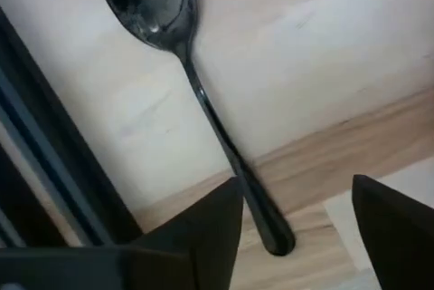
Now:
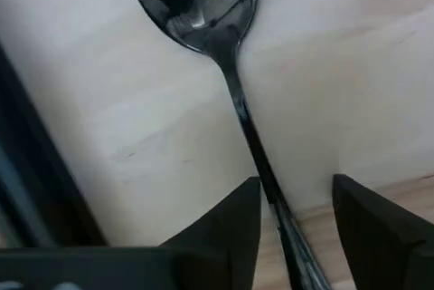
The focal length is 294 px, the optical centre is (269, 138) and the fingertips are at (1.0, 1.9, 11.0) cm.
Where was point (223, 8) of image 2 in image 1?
[171, 15]
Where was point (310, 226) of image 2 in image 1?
[265, 169]
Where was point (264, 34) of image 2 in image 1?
[209, 30]
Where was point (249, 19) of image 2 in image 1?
[194, 20]
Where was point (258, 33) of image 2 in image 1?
[204, 29]
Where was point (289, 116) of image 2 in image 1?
[235, 88]
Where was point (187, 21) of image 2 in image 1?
[148, 27]
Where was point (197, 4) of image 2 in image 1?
[151, 14]
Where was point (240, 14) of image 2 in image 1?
[185, 18]
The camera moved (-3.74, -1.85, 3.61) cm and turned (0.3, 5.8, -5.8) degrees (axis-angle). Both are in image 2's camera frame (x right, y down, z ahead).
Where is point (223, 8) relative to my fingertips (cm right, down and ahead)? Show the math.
Same point in image 1: (171, 15)
Lens distortion: small
With the camera's turn undone = (171, 15) rotated by (-0.3, -5.8, 5.8) degrees = (151, 1)
Disparity in x = 151 − 223 = -72 px
Pixels from centre = 151 − 269 = -118 px
Depth = (focal length × move right − pixels from centre × move ahead) / disparity = (294 × (-3.74) − (-118) × 3.61) / (-72) = (-1099.56 − (-425.98)) / (-72) = -673.58 / (-72) = 9.4 cm
Right of the camera = (x − centre x) × depth / focal length = (223 − 269) × 9.4 / 294 = -1.5 cm
Down from the camera = (y − centre y) × depth / focal length = (8 − 138) × 9.4 / 294 = -4.2 cm
From the fingertips = (right, down, depth) − fingertips = (-1.5, -4.2, 9.4) − (1.0, 1.9, 11.0) = (-2.5, -6.1, -1.6) cm
Between the fingers? no
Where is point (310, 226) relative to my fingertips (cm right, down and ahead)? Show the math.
Same point in image 1: (265, 169)
Lens distortion: small
With the camera's turn undone = (265, 169) rotated by (-0.3, -5.8, 5.8) degrees = (232, 169)
Disparity in x = 232 − 310 = -78 px
Pixels from centre = 232 − 269 = -37 px
Depth = (focal length × move right − pixels from centre × move ahead) / disparity = (294 × (-3.74) − (-37) × 3.61) / (-78) = (-1099.56 − (-133.57)) / (-78) = -965.99 / (-78) = 12.4 cm
Right of the camera = (x − centre x) × depth / focal length = (310 − 269) × 12.4 / 294 = 1.7 cm
Down from the camera = (y − centre y) × depth / focal length = (226 − 138) × 12.4 / 294 = 3.7 cm
From the fingertips = (right, down, depth) − fingertips = (1.7, 3.7, 12.4) − (1.0, 1.9, 11.0) = (0.7, 1.8, 1.4) cm
Between the fingers? no
